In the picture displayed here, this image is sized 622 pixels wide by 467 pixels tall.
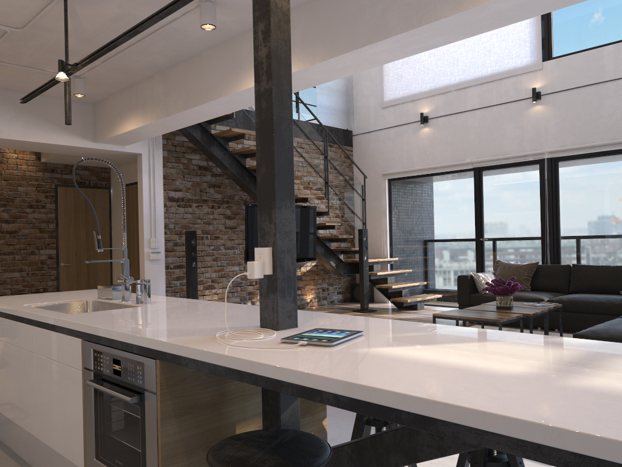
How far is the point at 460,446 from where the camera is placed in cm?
140

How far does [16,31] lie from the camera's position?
13.3 ft

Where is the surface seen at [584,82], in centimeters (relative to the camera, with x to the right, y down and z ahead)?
(339, -197, 667)

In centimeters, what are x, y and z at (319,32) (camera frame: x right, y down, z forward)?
(5, -140, 361)

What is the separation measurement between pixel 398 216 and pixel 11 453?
6.63m

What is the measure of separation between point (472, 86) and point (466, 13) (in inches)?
204

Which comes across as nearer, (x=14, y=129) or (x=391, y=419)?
(x=391, y=419)

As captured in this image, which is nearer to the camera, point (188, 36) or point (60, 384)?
point (60, 384)

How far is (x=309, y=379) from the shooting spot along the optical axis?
1273mm

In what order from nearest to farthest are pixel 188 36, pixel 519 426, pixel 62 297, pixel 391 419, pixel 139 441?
pixel 519 426 < pixel 391 419 < pixel 139 441 < pixel 62 297 < pixel 188 36

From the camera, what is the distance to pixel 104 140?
19.7 feet

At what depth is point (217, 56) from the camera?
4441 millimetres

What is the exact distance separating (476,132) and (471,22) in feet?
16.2

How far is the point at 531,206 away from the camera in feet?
23.8

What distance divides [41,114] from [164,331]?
4775mm

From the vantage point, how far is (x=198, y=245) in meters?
7.11

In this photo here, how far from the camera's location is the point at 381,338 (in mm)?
1703

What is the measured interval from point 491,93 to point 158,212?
4.81 meters

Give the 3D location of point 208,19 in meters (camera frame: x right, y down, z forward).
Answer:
(-0.69, -1.48, 3.59)

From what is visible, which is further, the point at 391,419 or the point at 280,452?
the point at 280,452

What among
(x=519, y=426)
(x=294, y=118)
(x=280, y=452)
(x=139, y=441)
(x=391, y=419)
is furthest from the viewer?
(x=294, y=118)

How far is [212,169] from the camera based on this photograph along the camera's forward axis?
23.9 ft

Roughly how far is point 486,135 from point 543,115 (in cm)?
82
